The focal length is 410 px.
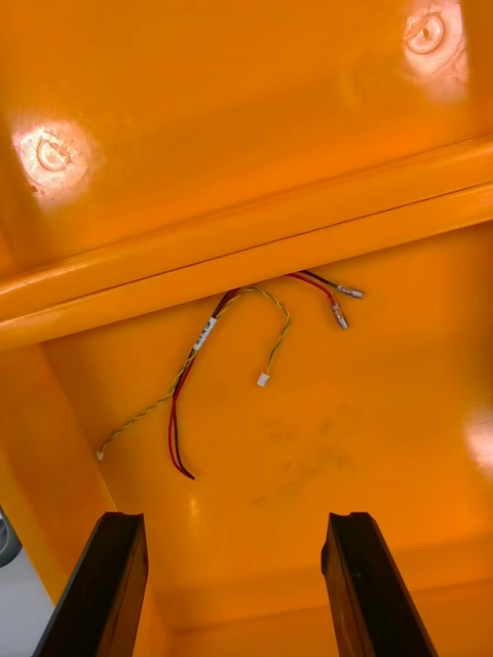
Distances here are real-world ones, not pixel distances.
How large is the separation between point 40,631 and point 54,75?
41.7cm

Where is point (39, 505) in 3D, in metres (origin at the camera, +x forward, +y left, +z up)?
(0.223, 0.110, -0.099)

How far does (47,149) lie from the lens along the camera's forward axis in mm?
227

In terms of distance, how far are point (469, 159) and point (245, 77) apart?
0.398 ft

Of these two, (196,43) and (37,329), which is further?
(196,43)

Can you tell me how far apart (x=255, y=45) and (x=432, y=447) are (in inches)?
10.37

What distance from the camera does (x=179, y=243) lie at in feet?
0.577

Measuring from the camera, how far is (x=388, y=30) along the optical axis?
204 millimetres

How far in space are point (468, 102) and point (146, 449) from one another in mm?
282

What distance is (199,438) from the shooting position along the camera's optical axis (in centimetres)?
27.4

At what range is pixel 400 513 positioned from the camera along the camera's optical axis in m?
0.285

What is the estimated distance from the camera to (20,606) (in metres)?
0.331

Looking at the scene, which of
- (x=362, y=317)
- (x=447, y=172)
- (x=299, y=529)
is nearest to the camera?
(x=447, y=172)

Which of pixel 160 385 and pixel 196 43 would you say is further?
pixel 160 385

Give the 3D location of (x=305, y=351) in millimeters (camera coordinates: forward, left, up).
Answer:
(253, -42, -15)

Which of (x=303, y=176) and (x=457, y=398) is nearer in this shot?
(x=303, y=176)

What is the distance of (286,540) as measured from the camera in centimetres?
29.5

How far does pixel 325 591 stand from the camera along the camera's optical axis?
30.8 centimetres

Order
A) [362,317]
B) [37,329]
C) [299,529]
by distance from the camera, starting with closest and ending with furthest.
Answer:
[37,329], [362,317], [299,529]

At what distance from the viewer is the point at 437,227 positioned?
16.9 centimetres

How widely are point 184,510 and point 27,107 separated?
0.274 metres

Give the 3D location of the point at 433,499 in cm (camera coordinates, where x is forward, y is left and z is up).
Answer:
(28.0, -13.7, -12.0)

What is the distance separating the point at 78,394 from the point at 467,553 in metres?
0.300
